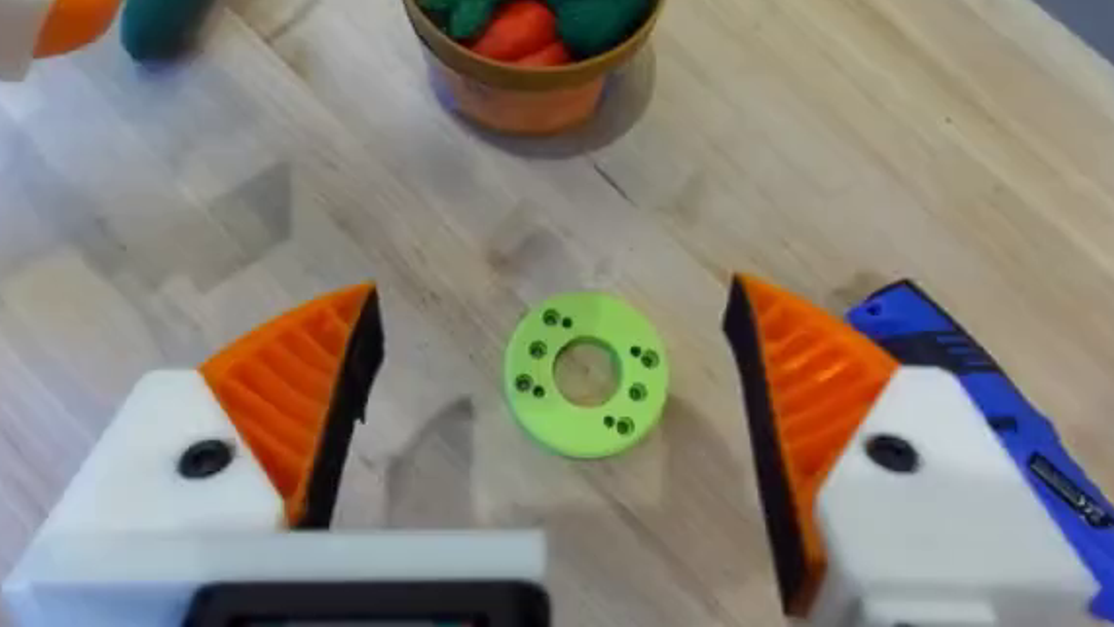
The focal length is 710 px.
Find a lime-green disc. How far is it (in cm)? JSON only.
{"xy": [587, 374], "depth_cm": 39.0}
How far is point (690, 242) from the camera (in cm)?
42.1
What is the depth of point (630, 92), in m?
0.45
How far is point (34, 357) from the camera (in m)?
0.38
